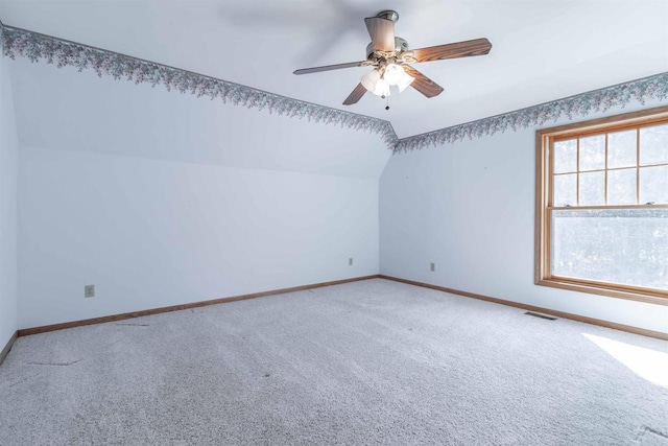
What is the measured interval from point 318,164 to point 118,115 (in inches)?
93.9

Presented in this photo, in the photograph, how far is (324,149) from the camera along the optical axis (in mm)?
4301

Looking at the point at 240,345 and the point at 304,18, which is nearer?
the point at 304,18

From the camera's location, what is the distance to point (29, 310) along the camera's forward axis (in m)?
2.76

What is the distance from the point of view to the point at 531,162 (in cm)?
349

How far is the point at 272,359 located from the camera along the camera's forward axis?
2.31 metres

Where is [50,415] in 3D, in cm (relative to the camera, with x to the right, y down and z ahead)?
(-150, 102, 166)

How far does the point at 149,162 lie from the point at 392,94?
2.71 metres

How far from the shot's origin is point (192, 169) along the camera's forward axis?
359 centimetres

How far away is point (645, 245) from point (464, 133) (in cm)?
218

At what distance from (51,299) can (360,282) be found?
368cm

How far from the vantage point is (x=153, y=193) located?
3359 mm

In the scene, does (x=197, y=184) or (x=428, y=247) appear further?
(x=428, y=247)

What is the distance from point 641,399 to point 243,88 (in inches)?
152

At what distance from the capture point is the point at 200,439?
1.48 metres

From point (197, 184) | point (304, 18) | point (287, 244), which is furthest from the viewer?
point (287, 244)

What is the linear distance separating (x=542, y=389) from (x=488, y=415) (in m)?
0.51

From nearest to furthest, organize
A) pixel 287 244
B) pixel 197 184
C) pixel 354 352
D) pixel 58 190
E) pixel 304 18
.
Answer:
pixel 304 18, pixel 354 352, pixel 58 190, pixel 197 184, pixel 287 244

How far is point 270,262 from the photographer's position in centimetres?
421

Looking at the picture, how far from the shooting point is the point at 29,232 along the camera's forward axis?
9.08ft

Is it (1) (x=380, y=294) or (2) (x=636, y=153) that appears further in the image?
(1) (x=380, y=294)

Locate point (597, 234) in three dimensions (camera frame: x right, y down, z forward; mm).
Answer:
(2662, 116, 3166)

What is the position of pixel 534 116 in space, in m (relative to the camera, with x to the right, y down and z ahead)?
(2.20, -1.17, 3.44)
